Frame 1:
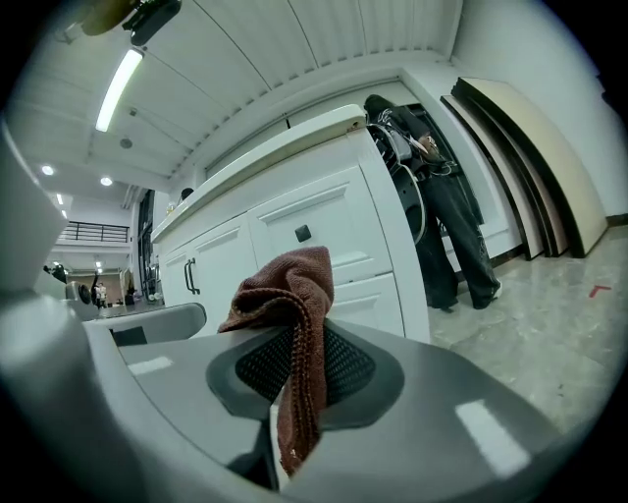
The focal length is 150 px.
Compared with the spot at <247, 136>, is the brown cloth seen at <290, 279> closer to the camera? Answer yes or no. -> Yes
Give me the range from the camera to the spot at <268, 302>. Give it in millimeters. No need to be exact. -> 89 mm
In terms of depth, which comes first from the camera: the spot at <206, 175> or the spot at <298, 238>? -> The spot at <298, 238>
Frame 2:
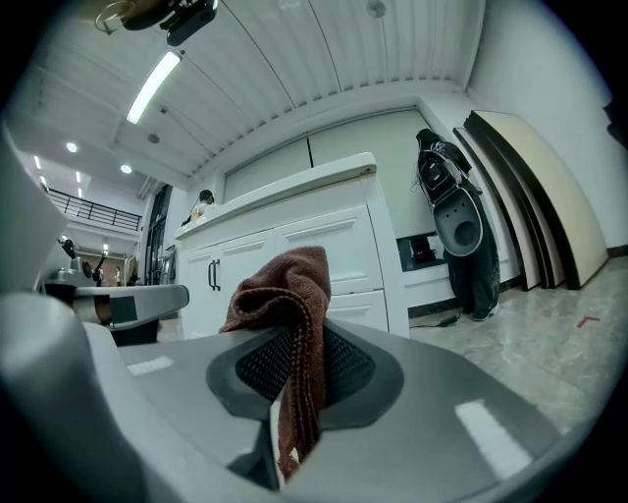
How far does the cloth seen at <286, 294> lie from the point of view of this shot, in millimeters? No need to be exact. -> 93 mm
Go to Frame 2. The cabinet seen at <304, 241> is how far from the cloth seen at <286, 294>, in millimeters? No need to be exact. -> 334 mm
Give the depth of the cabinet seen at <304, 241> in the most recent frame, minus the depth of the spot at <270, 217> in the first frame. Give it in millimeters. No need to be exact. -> 90 mm
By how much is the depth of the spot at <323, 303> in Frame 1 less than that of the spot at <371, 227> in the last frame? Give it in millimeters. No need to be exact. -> 263 mm
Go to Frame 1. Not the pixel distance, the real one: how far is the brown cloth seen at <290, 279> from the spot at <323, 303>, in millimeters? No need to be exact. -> 30 mm
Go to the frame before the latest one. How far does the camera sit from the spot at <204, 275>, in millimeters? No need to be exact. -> 412 mm
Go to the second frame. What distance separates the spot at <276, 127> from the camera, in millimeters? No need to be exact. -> 1901 mm
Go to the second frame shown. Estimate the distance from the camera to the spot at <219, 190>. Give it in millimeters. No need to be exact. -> 2304 mm
